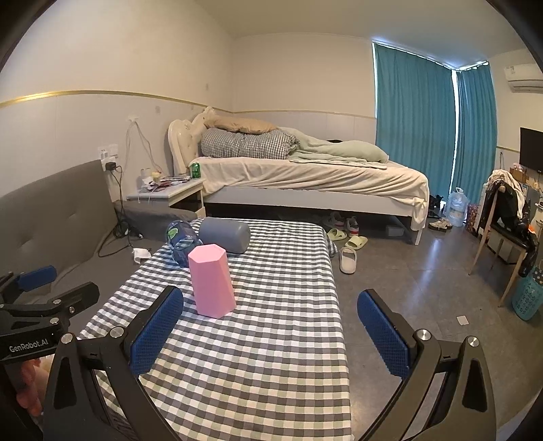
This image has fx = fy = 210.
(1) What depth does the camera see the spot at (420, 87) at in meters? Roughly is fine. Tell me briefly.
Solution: That's 2.1 m.
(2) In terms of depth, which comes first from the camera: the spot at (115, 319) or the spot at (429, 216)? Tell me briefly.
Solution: The spot at (115, 319) is nearer.
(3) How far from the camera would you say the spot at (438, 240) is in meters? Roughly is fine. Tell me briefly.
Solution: Approximately 1.6 m.
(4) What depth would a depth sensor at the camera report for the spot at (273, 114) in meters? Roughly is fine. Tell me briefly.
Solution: 2.6 m from the camera.
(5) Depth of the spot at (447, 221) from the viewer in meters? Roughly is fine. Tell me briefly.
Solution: It's 1.9 m away.
